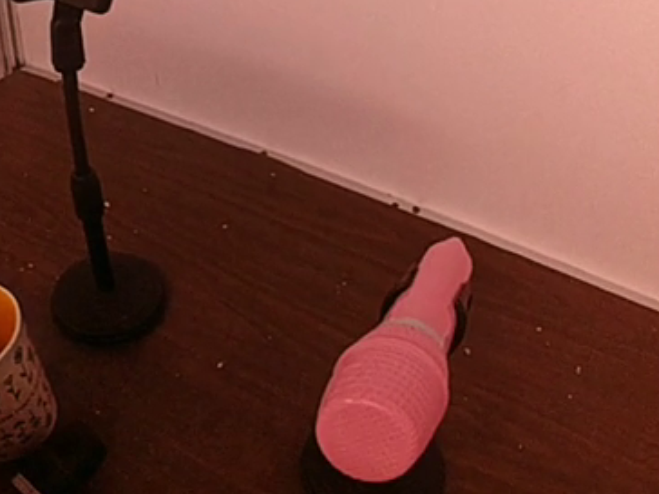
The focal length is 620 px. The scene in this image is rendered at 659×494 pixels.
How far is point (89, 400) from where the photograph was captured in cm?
47.3

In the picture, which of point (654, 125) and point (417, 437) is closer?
point (417, 437)

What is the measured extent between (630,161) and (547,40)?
152 mm

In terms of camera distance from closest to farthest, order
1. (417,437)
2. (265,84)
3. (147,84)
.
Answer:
(417,437) → (265,84) → (147,84)

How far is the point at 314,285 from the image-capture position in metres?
0.600

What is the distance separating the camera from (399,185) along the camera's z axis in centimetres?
72.4

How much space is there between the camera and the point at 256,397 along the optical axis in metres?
0.498

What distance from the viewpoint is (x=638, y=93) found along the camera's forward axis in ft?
1.752

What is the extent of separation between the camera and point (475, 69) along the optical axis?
601mm

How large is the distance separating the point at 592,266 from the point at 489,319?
0.167 m

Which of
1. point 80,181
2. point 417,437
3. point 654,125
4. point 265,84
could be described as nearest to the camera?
point 417,437

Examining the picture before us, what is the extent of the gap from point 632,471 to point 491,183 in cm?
34.4

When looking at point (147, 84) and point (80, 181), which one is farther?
point (147, 84)

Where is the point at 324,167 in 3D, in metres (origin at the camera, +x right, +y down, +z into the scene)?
(-0.006, -0.097, 0.749)

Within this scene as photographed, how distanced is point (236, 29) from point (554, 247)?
452mm

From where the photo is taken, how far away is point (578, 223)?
643 mm

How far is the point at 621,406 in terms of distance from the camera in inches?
20.64

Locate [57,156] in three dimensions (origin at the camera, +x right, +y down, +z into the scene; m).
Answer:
(-0.339, -0.111, 0.708)

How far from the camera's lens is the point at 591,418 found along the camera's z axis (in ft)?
1.675

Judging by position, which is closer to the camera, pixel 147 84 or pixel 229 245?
pixel 229 245

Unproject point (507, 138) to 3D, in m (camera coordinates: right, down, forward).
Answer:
(0.189, -0.115, 0.627)

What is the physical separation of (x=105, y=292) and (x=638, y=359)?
52.7 cm

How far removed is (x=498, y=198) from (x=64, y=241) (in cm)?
47.5
